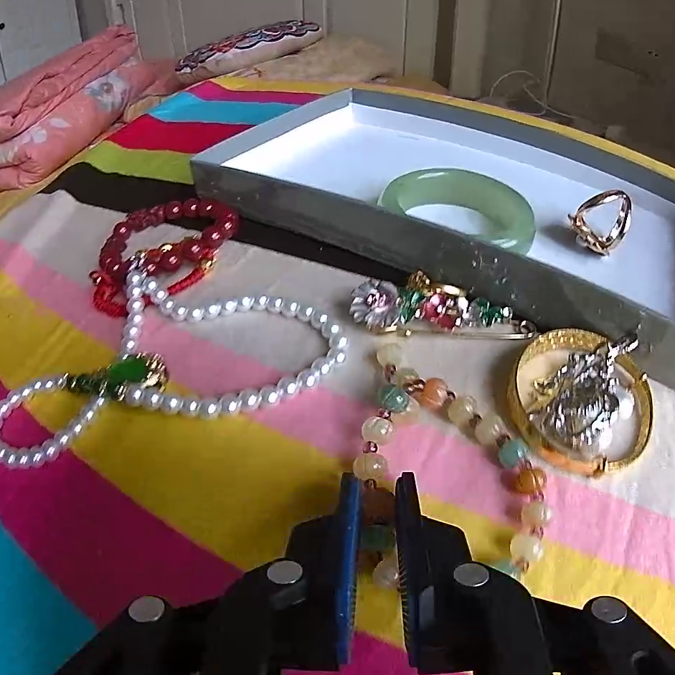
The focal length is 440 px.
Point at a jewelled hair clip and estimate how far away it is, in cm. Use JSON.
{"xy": [379, 306], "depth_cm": 16.7}
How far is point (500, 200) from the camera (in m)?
0.212
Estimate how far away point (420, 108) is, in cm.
29.2
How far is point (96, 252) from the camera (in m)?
0.217
